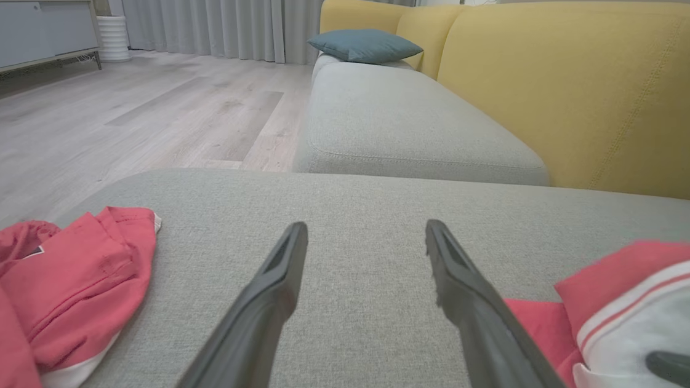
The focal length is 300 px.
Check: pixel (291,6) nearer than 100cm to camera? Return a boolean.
False
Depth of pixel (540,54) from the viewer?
~76.3cm.
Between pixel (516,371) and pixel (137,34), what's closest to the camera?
Pixel (516,371).
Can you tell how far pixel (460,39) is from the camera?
~128.6cm.
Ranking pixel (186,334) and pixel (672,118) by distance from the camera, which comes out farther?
Pixel (672,118).
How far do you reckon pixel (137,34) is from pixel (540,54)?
~397.1cm.
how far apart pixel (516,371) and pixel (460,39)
~149.6cm.
